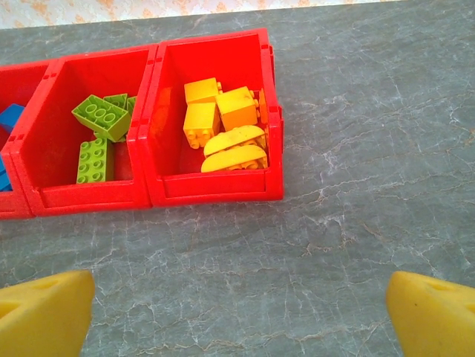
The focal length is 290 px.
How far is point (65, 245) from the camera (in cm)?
29.1
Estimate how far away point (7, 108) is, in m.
0.37
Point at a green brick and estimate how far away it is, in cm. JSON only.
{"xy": [119, 100], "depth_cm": 36.3}
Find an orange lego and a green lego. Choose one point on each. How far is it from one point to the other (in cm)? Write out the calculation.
Orange lego: at (202, 119), depth ≈ 31.0 cm
Green lego: at (96, 154), depth ≈ 31.8 cm
Offset across the image ≈ 12.3 cm
Depth offset = 31.8 − 31.0 = 0.8 cm
Straight-line distance = √(offset across the image² + depth offset²) = √(12.3² + 0.8²) = 12.3 cm
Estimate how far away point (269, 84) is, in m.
0.26
